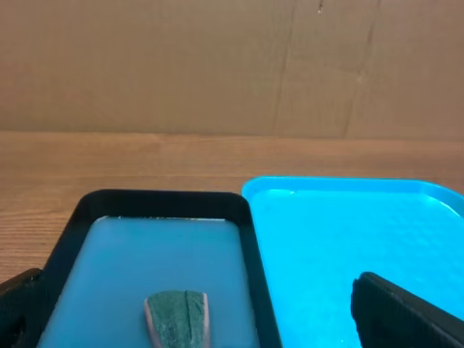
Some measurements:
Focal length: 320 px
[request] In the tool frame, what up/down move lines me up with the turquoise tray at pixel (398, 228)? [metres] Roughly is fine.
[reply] Shift 0.16 m down.
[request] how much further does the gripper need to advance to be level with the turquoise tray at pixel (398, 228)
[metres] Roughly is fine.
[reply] 0.24 m in the pointing direction.
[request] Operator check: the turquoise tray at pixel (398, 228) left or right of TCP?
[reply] right
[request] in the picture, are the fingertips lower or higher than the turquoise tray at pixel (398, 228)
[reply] The fingertips are lower in the picture.
